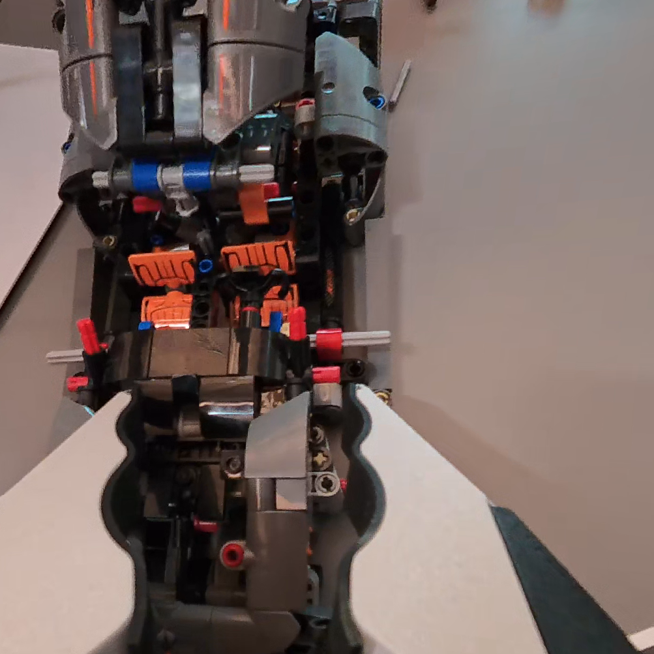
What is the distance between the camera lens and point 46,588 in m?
0.064

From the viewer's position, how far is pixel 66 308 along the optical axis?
0.711 ft

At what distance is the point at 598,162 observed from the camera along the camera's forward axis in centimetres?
23.4

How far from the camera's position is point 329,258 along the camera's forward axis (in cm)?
19.9

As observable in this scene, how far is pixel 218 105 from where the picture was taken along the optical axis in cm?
14.4

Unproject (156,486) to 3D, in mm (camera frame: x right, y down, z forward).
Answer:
(-50, 46, 139)

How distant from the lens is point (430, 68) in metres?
0.269

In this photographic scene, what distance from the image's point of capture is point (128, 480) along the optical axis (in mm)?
93

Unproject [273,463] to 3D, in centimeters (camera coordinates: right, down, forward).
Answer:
(-1.4, 3.5, 12.7)

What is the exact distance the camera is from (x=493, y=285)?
20.9 cm

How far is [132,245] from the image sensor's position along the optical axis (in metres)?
0.177
